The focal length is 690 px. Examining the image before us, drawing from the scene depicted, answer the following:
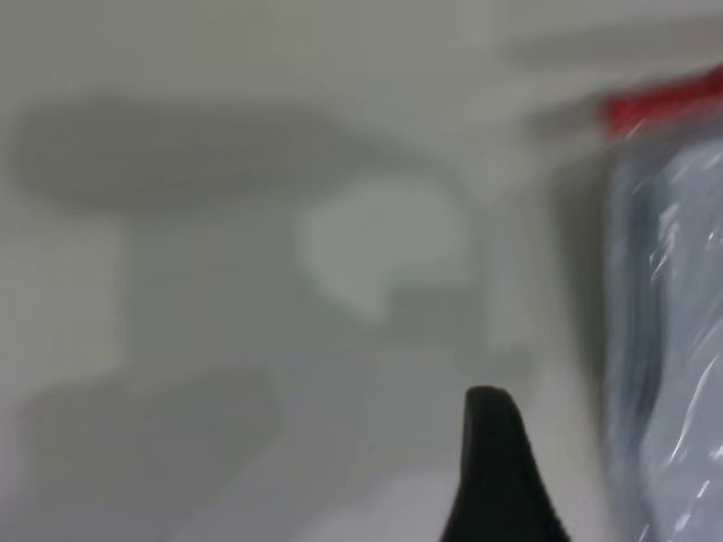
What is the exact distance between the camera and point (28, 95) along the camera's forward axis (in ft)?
0.63

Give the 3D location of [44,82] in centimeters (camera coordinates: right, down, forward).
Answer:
(-9.0, -5.5, 19.4)

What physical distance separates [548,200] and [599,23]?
60 millimetres

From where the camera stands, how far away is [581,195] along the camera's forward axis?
237 mm

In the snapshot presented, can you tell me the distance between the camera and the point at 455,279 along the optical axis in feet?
0.75

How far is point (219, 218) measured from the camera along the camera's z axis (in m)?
0.21

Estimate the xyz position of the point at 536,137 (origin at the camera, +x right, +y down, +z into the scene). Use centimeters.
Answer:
(5.6, -4.7, 23.1)

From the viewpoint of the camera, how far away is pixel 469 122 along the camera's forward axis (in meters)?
0.22

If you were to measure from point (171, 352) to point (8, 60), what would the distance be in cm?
9.3

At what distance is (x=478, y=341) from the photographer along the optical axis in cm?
23.3

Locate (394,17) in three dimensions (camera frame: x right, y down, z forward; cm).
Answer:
(0.8, -8.2, 21.7)

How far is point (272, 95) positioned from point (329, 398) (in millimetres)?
96

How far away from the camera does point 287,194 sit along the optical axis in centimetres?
21.3

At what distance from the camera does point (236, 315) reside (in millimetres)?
212

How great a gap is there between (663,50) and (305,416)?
17.3cm

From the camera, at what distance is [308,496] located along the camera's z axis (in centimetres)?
22.1

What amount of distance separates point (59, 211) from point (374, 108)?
9.8 centimetres
